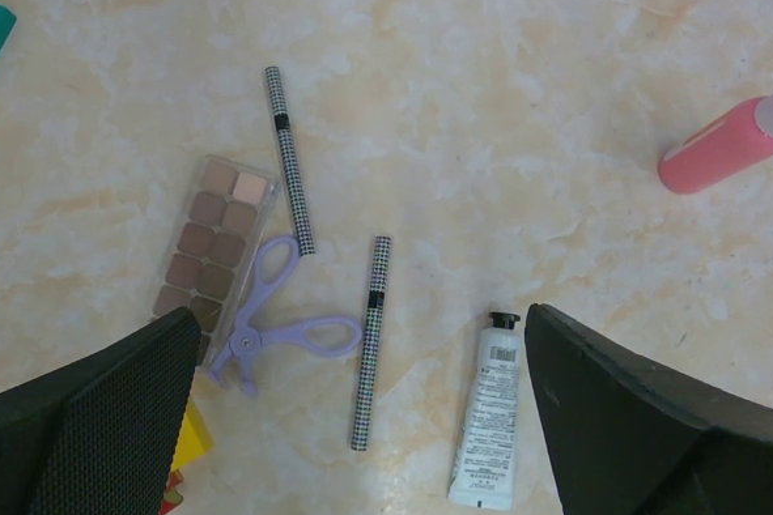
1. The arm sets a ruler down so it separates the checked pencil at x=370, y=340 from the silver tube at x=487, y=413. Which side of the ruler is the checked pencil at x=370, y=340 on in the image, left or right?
Left
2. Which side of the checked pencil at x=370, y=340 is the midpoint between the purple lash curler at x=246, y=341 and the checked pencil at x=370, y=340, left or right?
Left
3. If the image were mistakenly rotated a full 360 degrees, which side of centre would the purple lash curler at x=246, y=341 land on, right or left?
Left
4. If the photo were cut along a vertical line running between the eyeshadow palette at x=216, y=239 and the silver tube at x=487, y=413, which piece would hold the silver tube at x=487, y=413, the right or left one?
Right
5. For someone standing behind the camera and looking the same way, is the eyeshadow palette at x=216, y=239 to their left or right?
Left
